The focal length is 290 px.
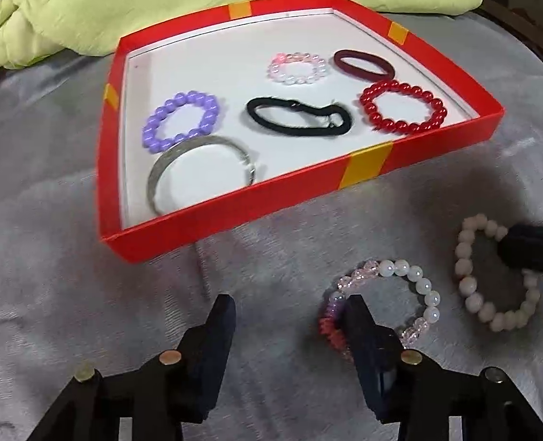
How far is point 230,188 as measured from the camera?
160mm

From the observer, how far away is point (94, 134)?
0.210 m

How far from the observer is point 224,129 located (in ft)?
0.610

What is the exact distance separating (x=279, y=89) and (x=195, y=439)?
224mm

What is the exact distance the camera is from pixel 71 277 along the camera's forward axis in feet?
0.464

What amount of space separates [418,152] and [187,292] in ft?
0.487

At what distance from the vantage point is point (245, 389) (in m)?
0.111

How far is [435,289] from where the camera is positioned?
12.5 centimetres

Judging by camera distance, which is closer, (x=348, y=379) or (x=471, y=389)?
(x=471, y=389)

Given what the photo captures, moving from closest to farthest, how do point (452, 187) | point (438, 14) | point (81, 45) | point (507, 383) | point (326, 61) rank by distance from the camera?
point (507, 383) → point (452, 187) → point (326, 61) → point (81, 45) → point (438, 14)

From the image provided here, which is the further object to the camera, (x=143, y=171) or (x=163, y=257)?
(x=143, y=171)

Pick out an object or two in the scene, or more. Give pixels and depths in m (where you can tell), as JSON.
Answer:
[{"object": "red tray", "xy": [239, 213], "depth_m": 0.141}, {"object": "pale pink bead bracelet", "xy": [466, 281]}]

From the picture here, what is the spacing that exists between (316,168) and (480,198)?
11.1cm

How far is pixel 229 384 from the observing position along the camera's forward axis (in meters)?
0.112

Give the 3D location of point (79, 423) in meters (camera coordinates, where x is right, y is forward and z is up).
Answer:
(-0.049, 0.048, -0.049)

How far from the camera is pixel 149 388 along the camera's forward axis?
6.4 cm

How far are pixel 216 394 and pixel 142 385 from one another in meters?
0.026

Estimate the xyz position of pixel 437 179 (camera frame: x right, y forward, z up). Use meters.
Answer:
(0.102, 0.158, 0.026)
